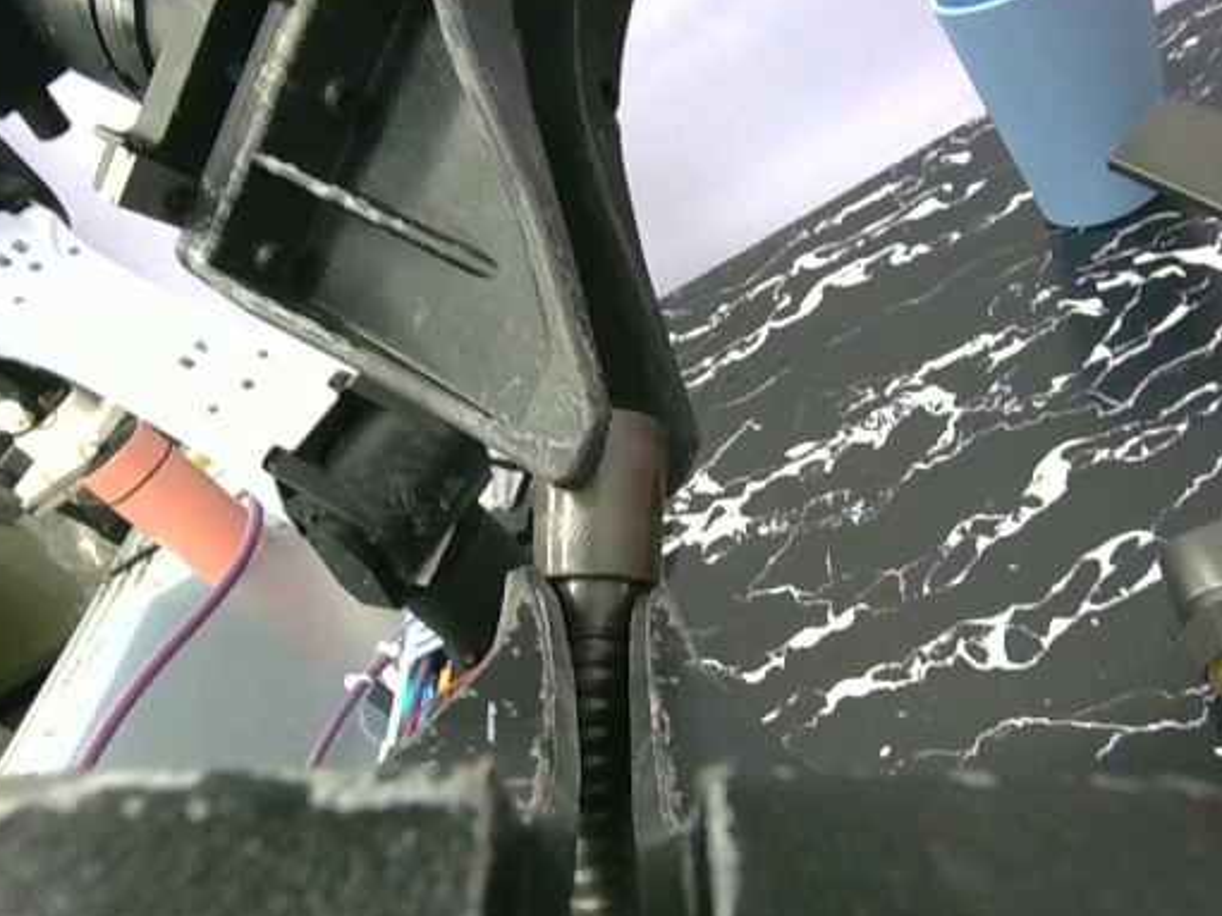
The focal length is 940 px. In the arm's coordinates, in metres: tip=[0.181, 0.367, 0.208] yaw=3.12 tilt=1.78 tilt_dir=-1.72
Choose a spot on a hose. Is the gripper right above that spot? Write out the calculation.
Hose: at (608, 855)
Going straight down, the gripper lands at: (610, 601)
Offset right in the image ≈ -0.004 m
Offset up in the image ≈ -0.039 m
Image right, in the arm's axes = (cos(yaw), sin(yaw)) = (cos(3.12), sin(3.12)) = (-1.000, 0.022)
Image up, in the arm's axes = (-sin(yaw), cos(yaw)) = (-0.022, -1.000)
Move = offset right × image right + offset up × image up = -0.004 × (-1.000, 0.022) + (-0.039) × (-0.022, -1.000) = (0.005, 0.039) m
Goal = tip + move = (0.181, 0.367) + (0.005, 0.039) = (0.186, 0.406) m
Length of the move = √(0.005² + 0.039²) = 0.039 m
Lined up (within 0.02 m)? 0.039 ≥ 0.02, so no
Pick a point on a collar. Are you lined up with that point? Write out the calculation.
Collar: at (608, 505)
Going straight down, the gripper lands at: (610, 601)
Offset right in the image ≈ 0.010 m
Offset up in the image ≈ -0.002 m
Image right, in the arm's axes = (cos(yaw), sin(yaw)) = (cos(3.12), sin(3.12)) = (-1.000, 0.022)
Image up, in the arm's axes = (-sin(yaw), cos(yaw)) = (-0.022, -1.000)
Move = offset right × image right + offset up × image up = 0.010 × (-1.000, 0.022) + (-0.002) × (-0.022, -1.000) = (-0.010, 0.002) m
Goal = tip + move = (0.181, 0.367) + (-0.010, 0.002) = (0.171, 0.369) m
Length of the move = √((-0.010)² + 0.002²) = 0.010 m
Lined up (within 0.02 m)? 0.010 < 0.02, so yes
